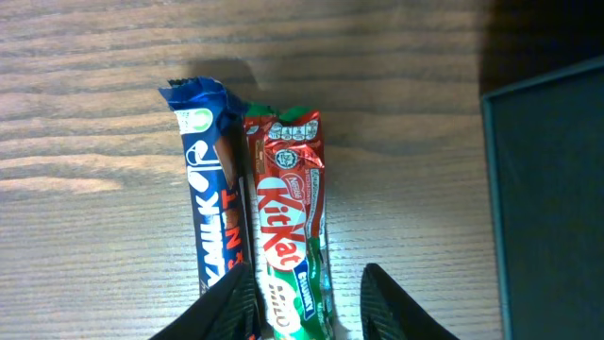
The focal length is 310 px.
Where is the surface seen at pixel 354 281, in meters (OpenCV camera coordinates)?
(0.026, 0.058, 0.159)

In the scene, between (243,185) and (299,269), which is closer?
(299,269)

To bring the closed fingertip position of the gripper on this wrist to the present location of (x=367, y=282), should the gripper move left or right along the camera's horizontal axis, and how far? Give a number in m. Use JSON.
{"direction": "right", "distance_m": 0.018}

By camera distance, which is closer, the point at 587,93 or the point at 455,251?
the point at 587,93

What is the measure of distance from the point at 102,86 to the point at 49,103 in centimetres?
3.0

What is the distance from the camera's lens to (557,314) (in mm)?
121

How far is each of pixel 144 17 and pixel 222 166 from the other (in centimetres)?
8.9

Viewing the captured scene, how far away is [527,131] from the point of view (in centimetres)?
12.2

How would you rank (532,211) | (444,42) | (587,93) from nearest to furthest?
(587,93)
(532,211)
(444,42)

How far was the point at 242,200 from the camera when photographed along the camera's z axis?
13.9 centimetres

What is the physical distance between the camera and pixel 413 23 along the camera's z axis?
14.5 cm

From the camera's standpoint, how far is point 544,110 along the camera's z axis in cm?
11.1

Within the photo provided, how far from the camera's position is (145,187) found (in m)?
0.158

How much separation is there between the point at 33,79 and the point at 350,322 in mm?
206

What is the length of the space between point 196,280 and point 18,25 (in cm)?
15.7

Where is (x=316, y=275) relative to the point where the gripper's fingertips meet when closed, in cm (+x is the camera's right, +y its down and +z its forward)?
(0.6, 1.1, 3.6)

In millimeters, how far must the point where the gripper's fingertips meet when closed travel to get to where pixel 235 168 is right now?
61

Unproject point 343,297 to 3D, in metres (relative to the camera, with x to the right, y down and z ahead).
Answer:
(0.020, 0.066, 0.160)

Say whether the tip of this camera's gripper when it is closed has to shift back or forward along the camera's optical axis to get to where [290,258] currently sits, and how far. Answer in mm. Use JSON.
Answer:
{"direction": "forward", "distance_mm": 31}

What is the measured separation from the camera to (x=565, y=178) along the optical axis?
106 millimetres

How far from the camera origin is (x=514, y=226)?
13.9 cm

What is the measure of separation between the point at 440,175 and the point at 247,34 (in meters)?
0.117

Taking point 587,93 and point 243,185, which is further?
point 243,185

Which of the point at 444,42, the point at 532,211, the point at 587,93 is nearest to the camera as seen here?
the point at 587,93

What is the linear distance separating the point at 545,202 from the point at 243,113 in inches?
5.10

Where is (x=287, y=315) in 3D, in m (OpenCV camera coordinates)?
(-0.007, 0.062, 0.130)

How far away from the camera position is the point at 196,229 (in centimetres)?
13.1
